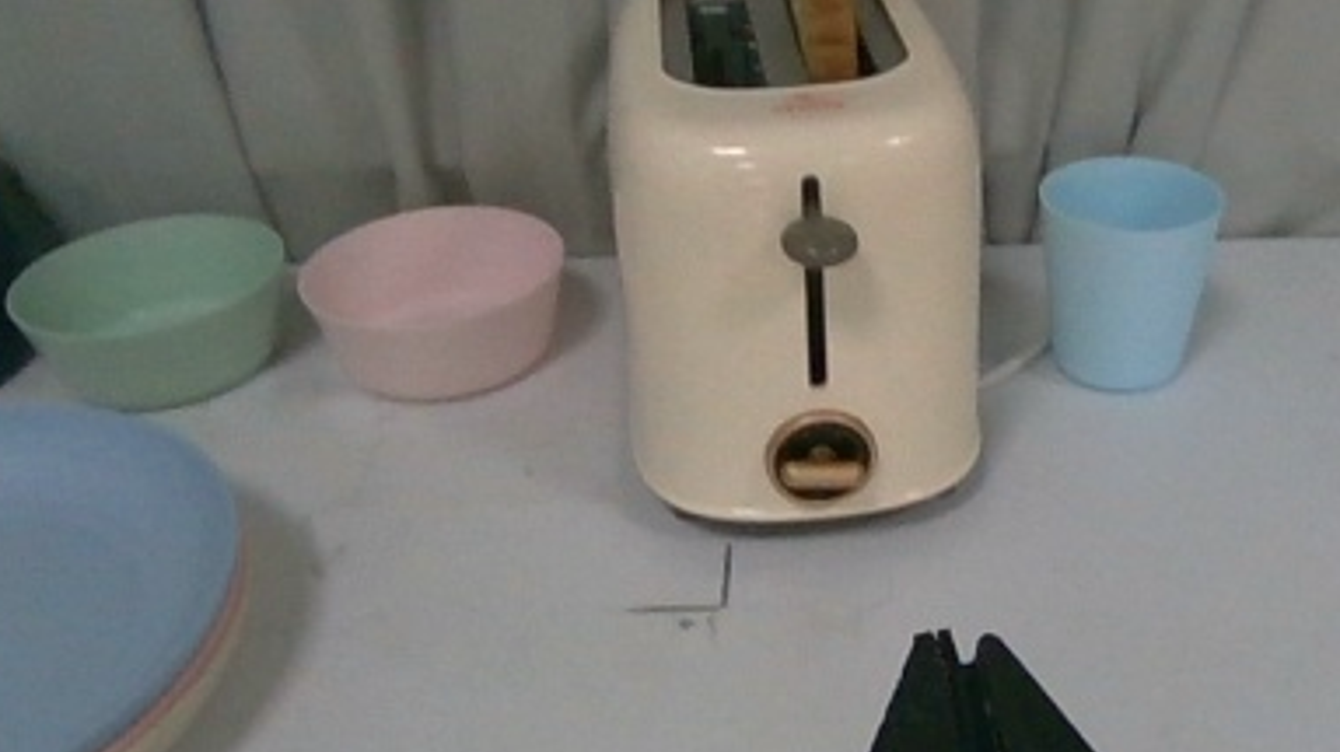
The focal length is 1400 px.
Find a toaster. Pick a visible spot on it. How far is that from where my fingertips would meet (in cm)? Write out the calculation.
Where the fingertips would meet: at (897, 662), depth ≈ 10.0 cm
Toaster: at (799, 218), depth ≈ 45.1 cm
Forward = object depth - fingertip depth = 45.1 - 10.0 = 35.1 cm
Right of the fingertips ≈ -0.4 cm
Down from the fingertips ≈ -6.5 cm
Total distance = √(forward² + right² + down²) = √(35.1² + (-0.4)² + (-6.5)²) = 35.7 cm
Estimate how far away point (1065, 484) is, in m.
0.546
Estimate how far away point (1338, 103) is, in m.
0.651
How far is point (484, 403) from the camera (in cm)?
60.3
